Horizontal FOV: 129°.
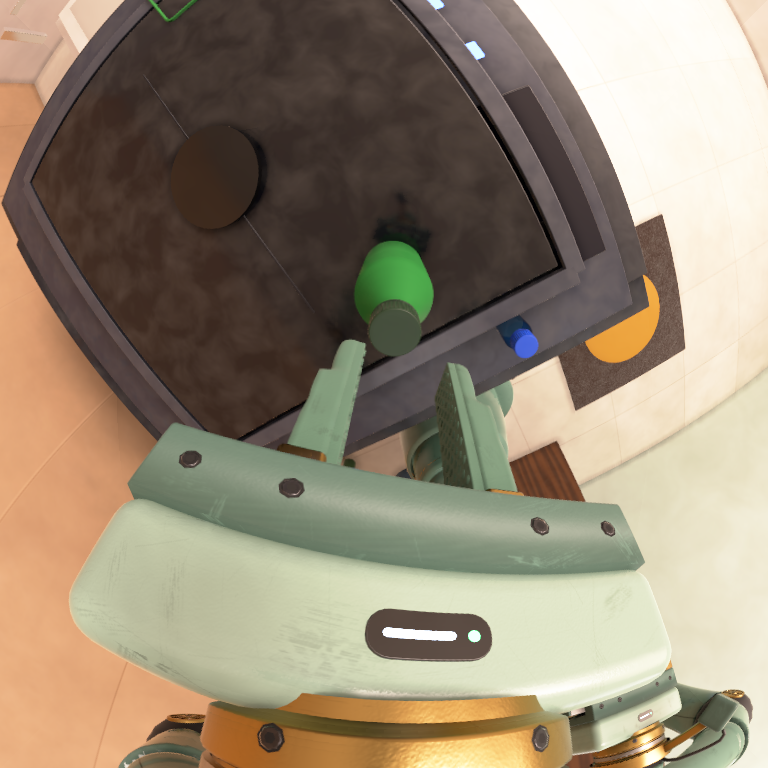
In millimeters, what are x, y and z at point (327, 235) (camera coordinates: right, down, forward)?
(-60, -157, 333)

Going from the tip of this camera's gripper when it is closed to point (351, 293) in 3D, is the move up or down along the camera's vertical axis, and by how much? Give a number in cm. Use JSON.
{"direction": "up", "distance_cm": 9.4}

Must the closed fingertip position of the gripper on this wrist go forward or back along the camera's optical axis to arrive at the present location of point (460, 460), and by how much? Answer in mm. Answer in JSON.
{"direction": "back", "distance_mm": 52}

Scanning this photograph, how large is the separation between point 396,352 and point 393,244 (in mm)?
154

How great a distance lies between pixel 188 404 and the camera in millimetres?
462

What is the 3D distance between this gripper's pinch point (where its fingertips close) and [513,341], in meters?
0.24

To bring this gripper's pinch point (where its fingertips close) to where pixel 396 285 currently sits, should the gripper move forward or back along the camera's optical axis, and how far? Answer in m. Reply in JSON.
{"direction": "forward", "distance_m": 0.075}

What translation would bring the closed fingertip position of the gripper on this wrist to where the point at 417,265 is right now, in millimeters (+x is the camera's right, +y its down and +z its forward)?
(18, -86, 99)

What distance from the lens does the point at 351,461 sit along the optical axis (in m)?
1.70

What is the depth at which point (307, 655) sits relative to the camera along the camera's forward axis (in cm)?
3.3

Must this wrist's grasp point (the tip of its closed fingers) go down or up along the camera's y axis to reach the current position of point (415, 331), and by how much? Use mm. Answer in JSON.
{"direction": "up", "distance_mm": 25}

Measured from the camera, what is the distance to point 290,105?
0.26 metres

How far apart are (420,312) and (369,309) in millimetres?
37

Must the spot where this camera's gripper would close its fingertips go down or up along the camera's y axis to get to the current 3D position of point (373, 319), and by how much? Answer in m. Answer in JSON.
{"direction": "up", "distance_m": 0.032}

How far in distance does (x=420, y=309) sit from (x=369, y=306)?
36 millimetres

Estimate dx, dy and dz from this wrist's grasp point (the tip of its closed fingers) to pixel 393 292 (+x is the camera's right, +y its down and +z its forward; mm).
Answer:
(-2, -56, 70)

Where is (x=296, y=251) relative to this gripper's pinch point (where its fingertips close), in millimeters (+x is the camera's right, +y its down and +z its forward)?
(-103, -138, 191)

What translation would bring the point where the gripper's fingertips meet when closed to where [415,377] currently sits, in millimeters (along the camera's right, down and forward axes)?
(34, -3, 296)

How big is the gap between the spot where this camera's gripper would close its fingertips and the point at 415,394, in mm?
313

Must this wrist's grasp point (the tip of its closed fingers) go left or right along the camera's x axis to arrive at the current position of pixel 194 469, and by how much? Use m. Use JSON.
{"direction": "left", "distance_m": 0.043}
